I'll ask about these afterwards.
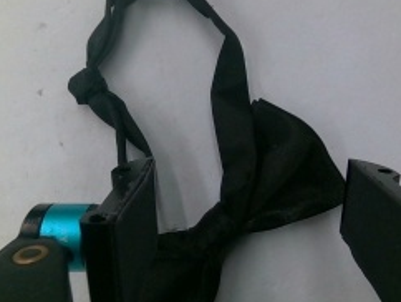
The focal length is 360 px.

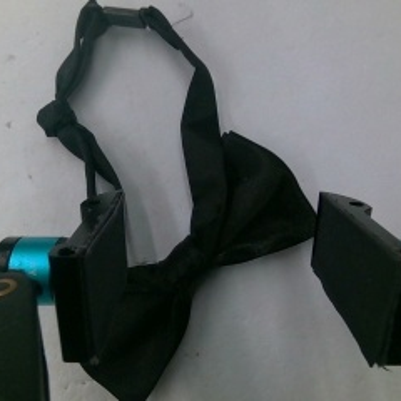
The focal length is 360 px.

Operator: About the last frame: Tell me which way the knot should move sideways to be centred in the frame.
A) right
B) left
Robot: A) right
